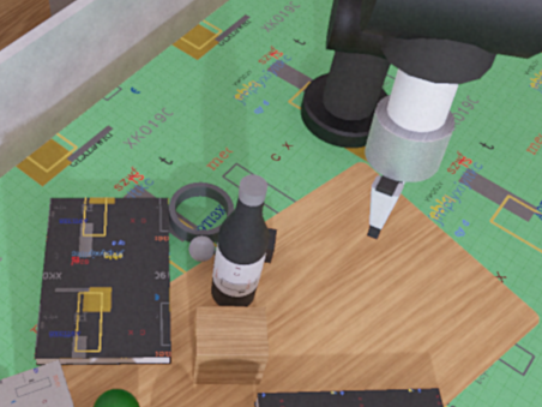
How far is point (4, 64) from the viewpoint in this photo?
39.19 inches

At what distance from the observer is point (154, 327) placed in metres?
0.869

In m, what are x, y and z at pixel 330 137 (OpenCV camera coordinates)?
(0.090, -0.101, 1.105)

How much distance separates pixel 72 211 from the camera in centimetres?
95.4

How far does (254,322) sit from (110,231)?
0.843ft

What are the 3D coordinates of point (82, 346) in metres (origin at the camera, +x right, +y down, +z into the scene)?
(-0.232, 0.176, 0.839)

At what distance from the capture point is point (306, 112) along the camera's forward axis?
3.662 ft

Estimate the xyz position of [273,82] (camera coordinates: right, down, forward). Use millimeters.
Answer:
(4, -202, 1189)

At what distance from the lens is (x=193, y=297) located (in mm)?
926

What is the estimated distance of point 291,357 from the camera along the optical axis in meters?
0.895

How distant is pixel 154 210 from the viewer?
0.975m

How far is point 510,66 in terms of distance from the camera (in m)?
1.287

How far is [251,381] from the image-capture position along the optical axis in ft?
2.807
